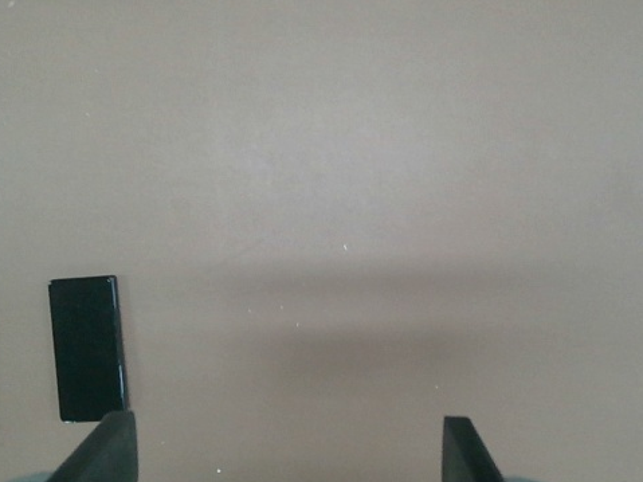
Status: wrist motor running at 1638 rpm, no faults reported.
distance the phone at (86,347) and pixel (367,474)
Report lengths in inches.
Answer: The distance is about 13.2 inches.
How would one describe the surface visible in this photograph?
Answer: A plain, greyish-beige flat surface
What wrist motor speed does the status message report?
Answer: The status message reports a wrist motor speed of 1638 rpm.
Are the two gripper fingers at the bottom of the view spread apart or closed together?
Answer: The two gripper fingers are spread apart.
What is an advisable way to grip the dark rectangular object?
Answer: Gently, by its long side edges
